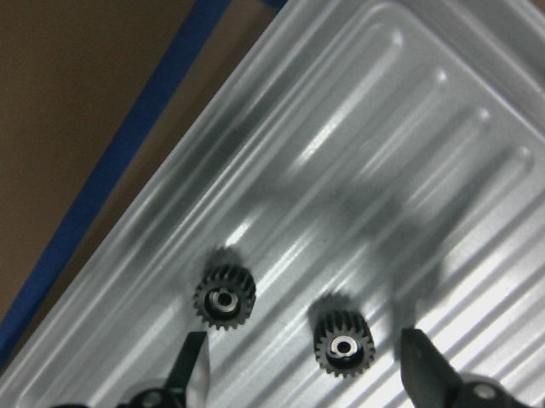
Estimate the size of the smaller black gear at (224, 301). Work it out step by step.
Real size ≈ 2.3 cm
Edge pixels: (224, 265), (224, 328)
Apparent size = 328 - 265 = 63 px
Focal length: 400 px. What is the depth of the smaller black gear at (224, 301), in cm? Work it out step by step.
Distance = focal length × real size / apparent size = 400 × 2.3 / 63 = 14.6 cm
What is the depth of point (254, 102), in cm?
13.6
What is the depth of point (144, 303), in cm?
15.5
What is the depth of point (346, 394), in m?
0.158
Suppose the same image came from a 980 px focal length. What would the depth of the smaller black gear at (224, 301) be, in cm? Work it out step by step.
Distance = focal length × real size / apparent size = 980 × 2.3 / 63 = 35.8 cm
